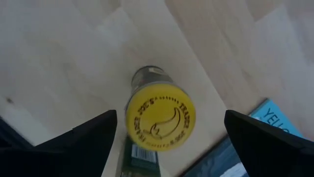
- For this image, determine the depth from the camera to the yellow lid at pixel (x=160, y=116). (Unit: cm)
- 10.4 cm.
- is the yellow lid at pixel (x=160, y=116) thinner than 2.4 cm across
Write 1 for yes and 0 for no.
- 0
